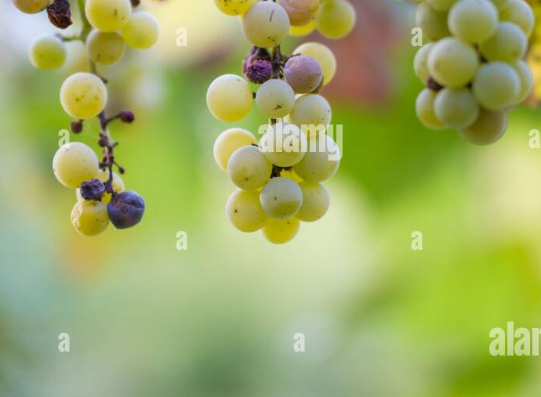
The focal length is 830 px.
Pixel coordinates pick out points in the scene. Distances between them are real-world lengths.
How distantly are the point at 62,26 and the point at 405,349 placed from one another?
1.44 m

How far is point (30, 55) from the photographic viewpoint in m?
0.32

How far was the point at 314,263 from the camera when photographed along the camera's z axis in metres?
5.26

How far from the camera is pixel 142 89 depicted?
2.42ft

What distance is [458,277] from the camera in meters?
1.16

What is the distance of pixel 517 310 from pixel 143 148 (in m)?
0.56

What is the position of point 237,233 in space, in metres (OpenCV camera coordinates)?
(-0.18, 0.19, 4.51)

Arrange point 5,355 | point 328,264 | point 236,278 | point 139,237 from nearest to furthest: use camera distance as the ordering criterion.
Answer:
1. point 5,355
2. point 139,237
3. point 328,264
4. point 236,278

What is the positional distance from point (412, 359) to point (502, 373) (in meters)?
0.79

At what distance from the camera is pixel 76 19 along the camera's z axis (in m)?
0.39

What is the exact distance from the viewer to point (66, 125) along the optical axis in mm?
1009

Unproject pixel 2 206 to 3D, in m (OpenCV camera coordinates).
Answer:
(-0.59, 0.02, 1.86)

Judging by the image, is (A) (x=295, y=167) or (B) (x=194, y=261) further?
(B) (x=194, y=261)

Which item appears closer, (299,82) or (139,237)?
(299,82)

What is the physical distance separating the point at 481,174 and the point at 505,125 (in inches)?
35.7

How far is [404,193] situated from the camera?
1033mm

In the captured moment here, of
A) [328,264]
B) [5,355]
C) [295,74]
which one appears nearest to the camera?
[295,74]

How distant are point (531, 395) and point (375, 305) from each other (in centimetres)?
26

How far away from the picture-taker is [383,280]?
127 centimetres

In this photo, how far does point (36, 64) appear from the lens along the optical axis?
32 cm

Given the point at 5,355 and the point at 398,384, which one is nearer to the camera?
the point at 5,355

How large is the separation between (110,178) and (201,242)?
8.14ft

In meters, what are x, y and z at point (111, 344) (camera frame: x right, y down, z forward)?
(-1.11, 1.02, 5.89)
